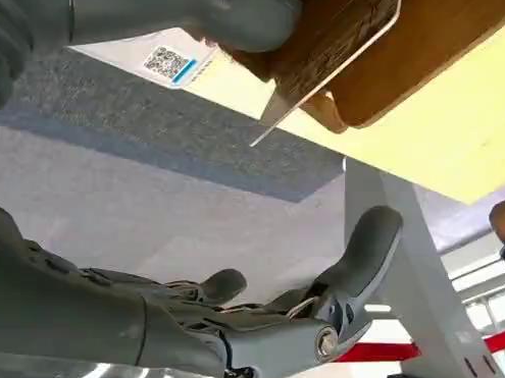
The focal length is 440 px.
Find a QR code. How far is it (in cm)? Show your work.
Pixel: (164, 62)
Opposite edges: (150, 55), (183, 71)
Span in pixels = sqrt((183 - 150)^2 + (71 - 55)^2) = 37 px
True span ≈ 2.1 cm
Distance from the camera = focal length * true span / span in pixels = 440 * 2.1 / 37 = 25.0 cm
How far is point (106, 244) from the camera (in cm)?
214.3
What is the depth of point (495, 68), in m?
0.374
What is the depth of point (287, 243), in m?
2.605
